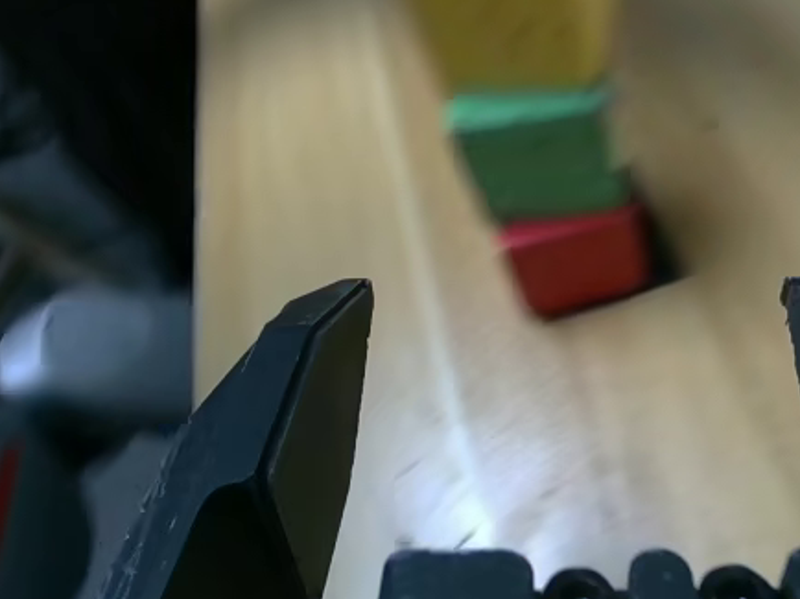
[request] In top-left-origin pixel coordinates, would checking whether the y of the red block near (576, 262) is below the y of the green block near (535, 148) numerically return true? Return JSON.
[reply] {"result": "no"}
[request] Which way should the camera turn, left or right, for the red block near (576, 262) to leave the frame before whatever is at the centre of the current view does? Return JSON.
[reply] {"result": "left"}
